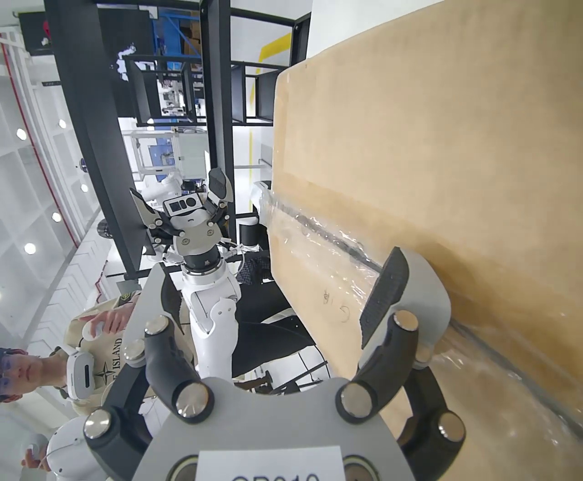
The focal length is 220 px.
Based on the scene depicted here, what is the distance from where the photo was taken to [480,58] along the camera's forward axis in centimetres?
6.7

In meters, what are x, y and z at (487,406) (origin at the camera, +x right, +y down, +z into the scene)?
(0.085, 0.070, 0.087)

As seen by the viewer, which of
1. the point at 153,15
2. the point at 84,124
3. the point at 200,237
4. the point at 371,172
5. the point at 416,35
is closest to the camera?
the point at 416,35

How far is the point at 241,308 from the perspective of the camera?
2.867 feet

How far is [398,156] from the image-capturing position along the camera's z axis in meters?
0.107

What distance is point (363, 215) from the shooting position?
137 millimetres

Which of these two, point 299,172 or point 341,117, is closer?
point 341,117

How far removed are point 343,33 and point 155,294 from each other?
45.8 centimetres

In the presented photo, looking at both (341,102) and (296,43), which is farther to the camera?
(296,43)

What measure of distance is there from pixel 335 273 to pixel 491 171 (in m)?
0.118

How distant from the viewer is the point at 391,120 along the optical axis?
10.6cm

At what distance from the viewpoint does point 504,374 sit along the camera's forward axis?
8.1cm

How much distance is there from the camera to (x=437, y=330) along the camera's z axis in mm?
72

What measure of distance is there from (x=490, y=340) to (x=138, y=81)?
172.4 cm

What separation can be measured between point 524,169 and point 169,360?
0.415 ft

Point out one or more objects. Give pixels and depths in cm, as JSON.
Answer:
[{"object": "box", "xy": [432, 137], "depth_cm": 9.0}]

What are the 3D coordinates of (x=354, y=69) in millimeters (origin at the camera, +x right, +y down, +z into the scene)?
(37, -99, 120)

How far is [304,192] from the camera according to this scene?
0.646 feet
